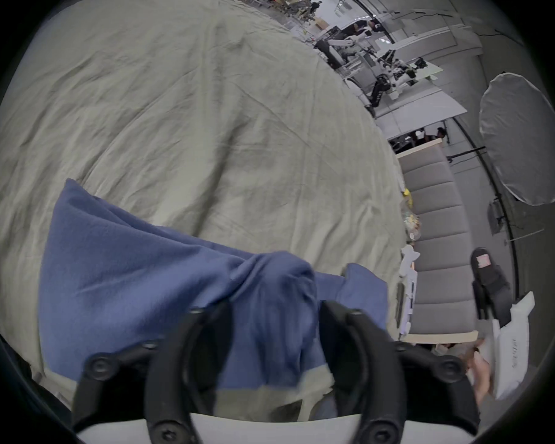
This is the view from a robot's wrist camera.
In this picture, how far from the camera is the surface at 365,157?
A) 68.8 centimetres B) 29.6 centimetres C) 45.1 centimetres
C
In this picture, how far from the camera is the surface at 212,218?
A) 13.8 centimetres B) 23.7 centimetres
A
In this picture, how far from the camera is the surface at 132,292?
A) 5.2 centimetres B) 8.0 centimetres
B
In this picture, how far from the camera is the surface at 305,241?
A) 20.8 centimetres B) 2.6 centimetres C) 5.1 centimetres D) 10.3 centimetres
A
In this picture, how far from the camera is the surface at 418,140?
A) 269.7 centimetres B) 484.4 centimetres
A
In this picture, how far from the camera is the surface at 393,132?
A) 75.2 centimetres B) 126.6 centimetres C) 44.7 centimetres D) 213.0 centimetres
D
